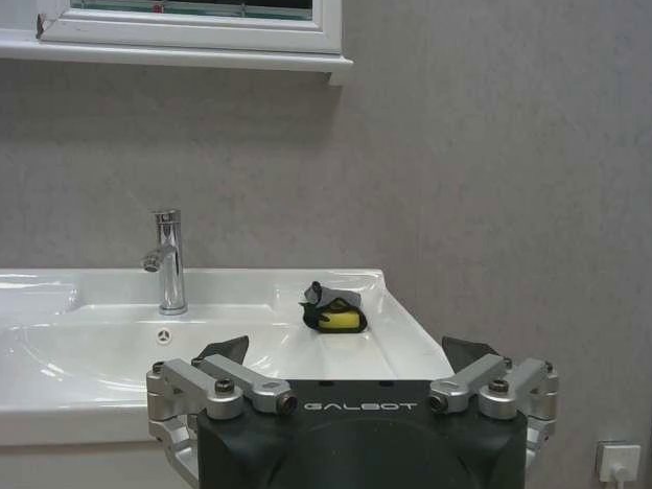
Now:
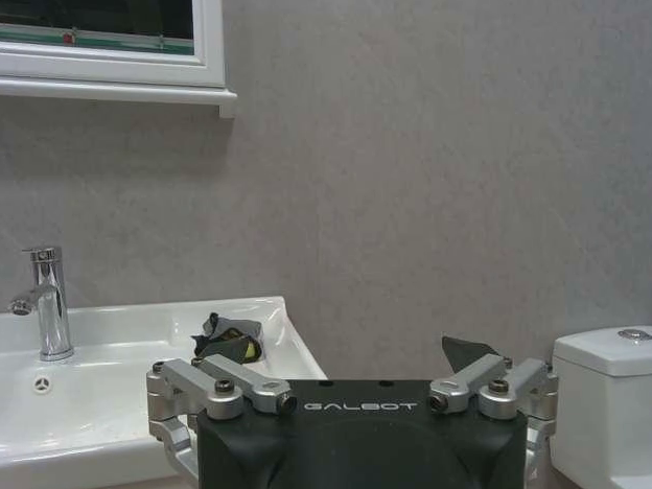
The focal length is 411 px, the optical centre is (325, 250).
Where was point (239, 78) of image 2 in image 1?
[353, 44]
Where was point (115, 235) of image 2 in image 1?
[225, 201]
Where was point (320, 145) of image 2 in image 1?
[428, 115]
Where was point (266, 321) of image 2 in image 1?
[366, 293]
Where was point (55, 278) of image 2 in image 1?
[175, 239]
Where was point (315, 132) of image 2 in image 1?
[423, 101]
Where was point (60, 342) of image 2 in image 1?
[176, 298]
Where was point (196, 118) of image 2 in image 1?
[306, 86]
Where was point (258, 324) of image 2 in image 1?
[358, 296]
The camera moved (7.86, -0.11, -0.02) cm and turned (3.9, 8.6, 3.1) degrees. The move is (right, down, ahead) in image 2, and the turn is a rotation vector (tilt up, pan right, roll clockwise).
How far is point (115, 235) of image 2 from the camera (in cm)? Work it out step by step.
Same point in image 1: (225, 201)
Lens distortion: small
Corrected for the turn = (225, 201) rotated by (-3.9, -8.6, -3.1) degrees = (156, 235)
Parallax in x = 156 - 115 = 41 px
Pixels from centre = 156 - 325 = -169 px
Depth = (focal length * move right - pixels from centre * move ahead) / parallax = (411 * 7.86 - (-169) * (-0.02)) / 41 = (3230.46 - 3.38) / 41 = 3227.08 / 41 = 78.7 cm
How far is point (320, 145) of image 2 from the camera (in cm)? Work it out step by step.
Same point in image 1: (428, 115)
Lens distortion: small
Corrected for the turn = (428, 115) rotated by (-3.9, -8.6, -3.1) degrees = (357, 145)
Parallax in x = 357 - 320 = 37 px
Pixels from centre = 357 - 325 = 32 px
Depth = (focal length * move right - pixels from centre * move ahead) / parallax = (411 * 7.86 - 32 * (-0.02)) / 37 = (3230.46 - (-0.64)) / 37 = 3231.1 / 37 = 87.3 cm
